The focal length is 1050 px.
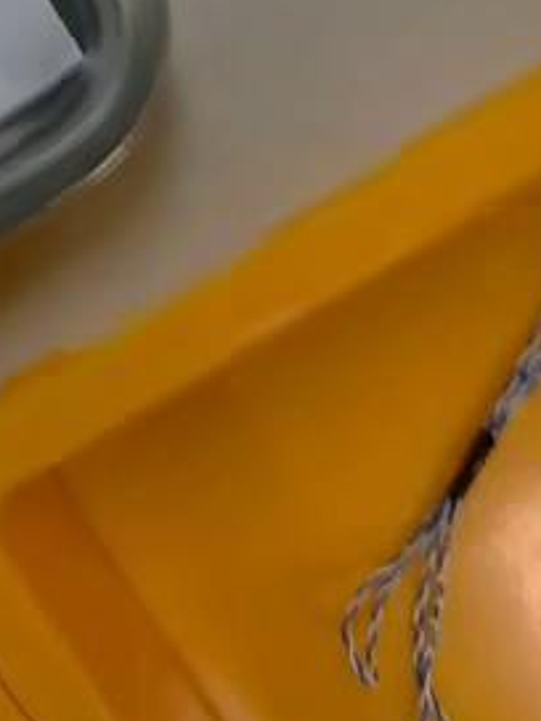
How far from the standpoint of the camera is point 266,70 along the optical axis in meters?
0.26

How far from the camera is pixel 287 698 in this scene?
0.949ft

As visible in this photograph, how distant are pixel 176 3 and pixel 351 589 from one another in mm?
158

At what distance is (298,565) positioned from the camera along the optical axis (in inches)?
11.09

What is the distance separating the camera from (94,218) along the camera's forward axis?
258 millimetres

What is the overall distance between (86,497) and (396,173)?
0.12 m

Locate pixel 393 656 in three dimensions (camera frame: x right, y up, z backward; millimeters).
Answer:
(33, -81, -290)

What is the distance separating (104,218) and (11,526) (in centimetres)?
8.4

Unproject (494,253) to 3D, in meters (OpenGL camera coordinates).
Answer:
(0.056, 0.027, -0.273)

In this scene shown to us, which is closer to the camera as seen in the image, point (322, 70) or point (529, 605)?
point (322, 70)

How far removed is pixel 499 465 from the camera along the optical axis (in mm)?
284

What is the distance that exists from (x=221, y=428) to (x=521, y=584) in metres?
0.09

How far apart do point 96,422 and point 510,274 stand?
12.4 centimetres

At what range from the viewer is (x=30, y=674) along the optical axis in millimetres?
209

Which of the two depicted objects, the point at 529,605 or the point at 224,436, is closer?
the point at 224,436

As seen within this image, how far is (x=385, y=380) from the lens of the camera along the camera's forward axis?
0.28m

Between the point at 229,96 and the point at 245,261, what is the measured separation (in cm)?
7.4

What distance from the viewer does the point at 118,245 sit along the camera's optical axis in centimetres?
26.0

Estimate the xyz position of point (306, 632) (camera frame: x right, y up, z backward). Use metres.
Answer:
(0.009, -0.074, -0.286)

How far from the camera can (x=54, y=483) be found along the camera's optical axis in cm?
26.2
